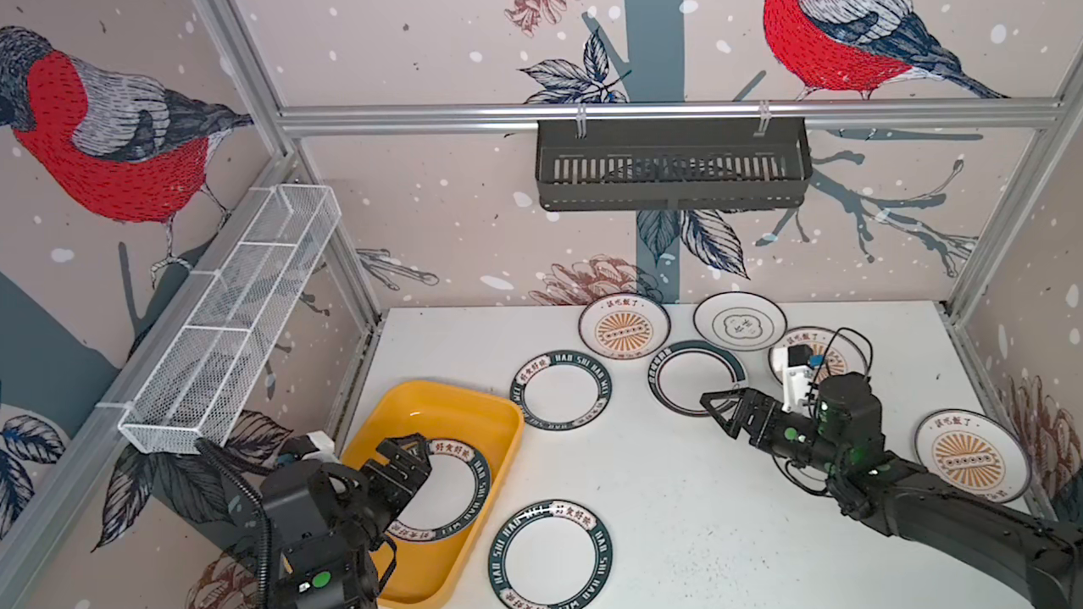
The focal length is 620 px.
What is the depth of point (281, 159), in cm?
95.9
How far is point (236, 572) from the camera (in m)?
0.863
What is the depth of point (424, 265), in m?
1.194
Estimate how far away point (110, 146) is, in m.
0.678
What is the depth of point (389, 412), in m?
1.009
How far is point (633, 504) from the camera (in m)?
0.956
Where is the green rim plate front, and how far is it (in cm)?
(548, 560), 89.7 cm
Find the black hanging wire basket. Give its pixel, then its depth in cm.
(591, 165), 107.6 cm
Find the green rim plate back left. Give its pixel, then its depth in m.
(556, 390), 1.103 m
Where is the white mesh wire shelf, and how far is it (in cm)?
(233, 311), 80.2 cm
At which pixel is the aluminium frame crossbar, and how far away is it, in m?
(300, 117), 0.931 m
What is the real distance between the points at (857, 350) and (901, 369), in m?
0.084
